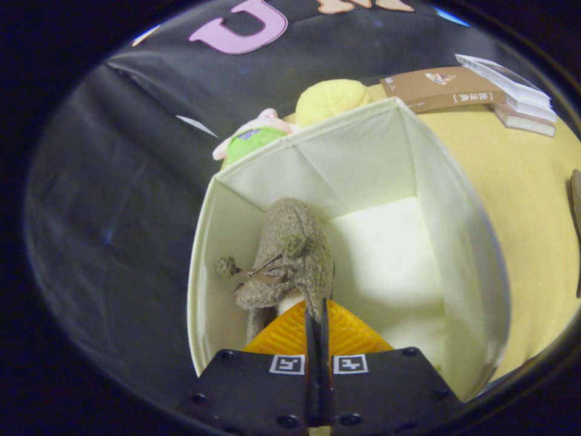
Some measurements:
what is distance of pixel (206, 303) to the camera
14.3cm.
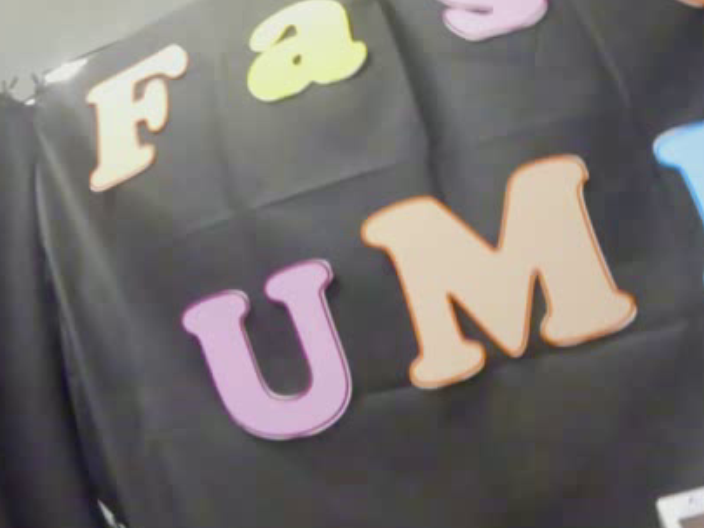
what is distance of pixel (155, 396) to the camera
109.8cm.
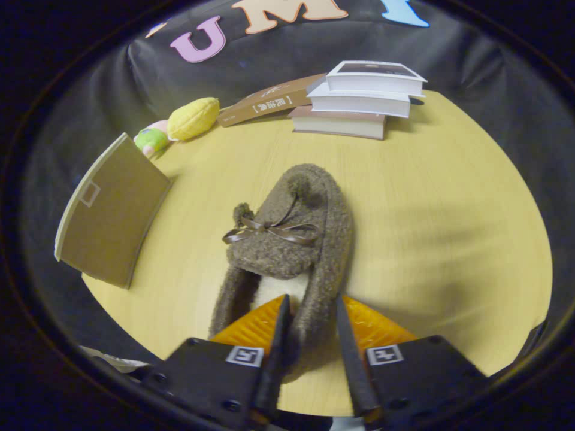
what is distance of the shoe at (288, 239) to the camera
14.9cm.
